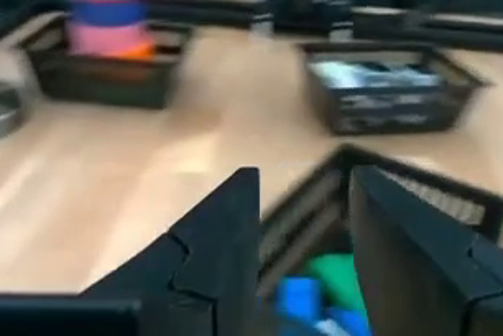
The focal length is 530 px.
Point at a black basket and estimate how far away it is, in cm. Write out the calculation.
Position in the image: (78, 78)
Edges: (27, 57), (178, 67)
Apparent span = √((178 − 27)² + (67 − 57)²) = 151 px
True span ≈ 13.8 cm
Distance = focal length × true span ÷ apparent span = 530 × 13.8 ÷ 151 = 48.4 cm
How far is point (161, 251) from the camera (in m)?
0.07
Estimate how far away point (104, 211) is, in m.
0.36
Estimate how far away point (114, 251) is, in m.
0.33
